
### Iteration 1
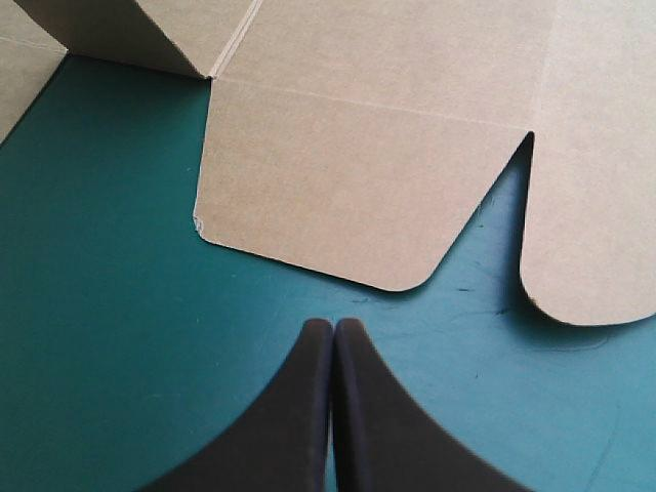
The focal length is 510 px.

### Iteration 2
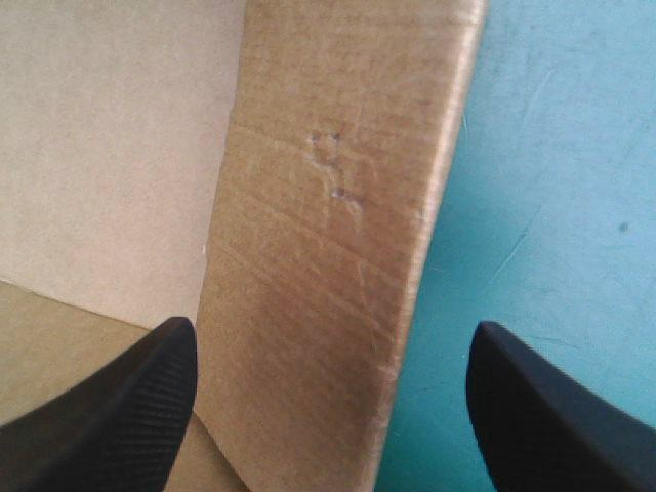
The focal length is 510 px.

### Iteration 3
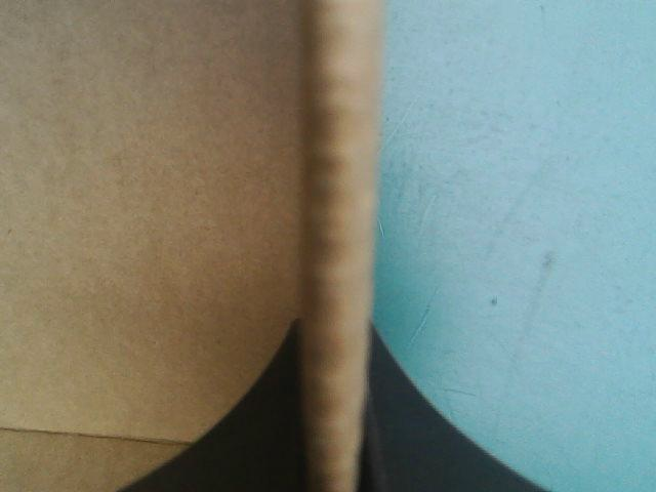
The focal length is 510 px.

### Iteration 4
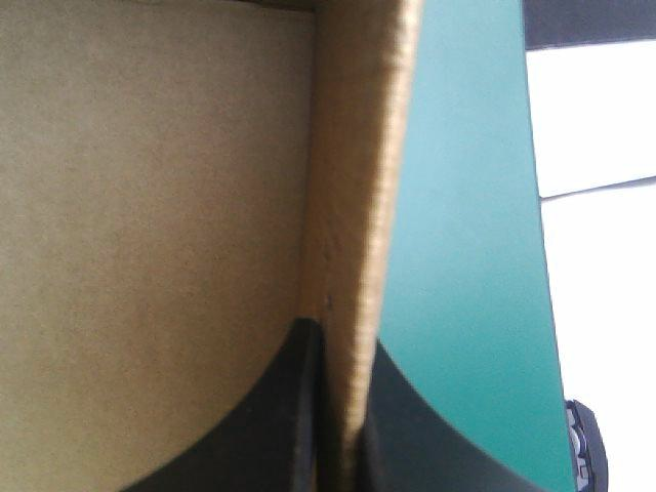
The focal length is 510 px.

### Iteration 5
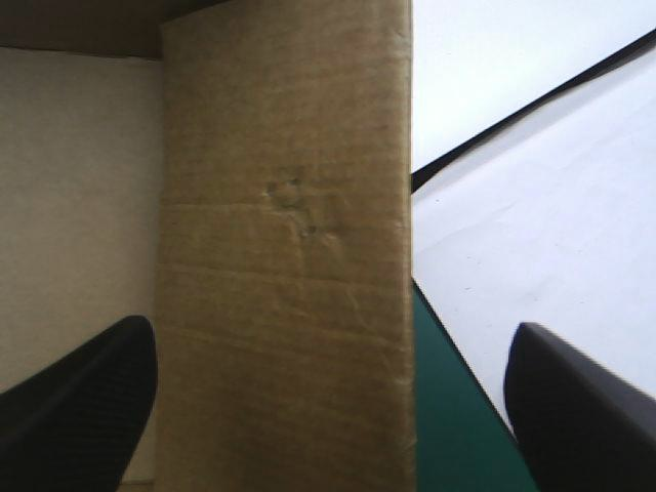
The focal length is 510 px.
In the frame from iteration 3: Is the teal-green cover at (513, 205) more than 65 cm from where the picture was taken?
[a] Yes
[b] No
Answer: b
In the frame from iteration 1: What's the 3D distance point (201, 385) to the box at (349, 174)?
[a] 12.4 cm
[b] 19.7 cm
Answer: a
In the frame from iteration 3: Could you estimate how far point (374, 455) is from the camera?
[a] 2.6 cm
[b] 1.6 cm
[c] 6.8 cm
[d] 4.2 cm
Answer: c
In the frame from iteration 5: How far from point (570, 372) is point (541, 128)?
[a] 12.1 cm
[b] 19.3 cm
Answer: b
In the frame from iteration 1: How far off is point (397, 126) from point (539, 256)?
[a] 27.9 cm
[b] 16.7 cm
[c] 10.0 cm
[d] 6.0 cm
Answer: c
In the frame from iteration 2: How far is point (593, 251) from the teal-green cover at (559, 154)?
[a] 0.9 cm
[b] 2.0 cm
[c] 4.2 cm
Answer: c
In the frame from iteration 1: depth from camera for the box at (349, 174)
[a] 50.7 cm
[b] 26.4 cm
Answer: b
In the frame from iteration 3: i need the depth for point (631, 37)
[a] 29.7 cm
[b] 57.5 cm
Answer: a
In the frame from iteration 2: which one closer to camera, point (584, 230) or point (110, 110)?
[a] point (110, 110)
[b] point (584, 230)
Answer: b
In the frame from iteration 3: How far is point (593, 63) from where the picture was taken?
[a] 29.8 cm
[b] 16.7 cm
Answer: a
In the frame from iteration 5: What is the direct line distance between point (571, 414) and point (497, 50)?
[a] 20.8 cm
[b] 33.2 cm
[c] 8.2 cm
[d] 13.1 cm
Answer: a
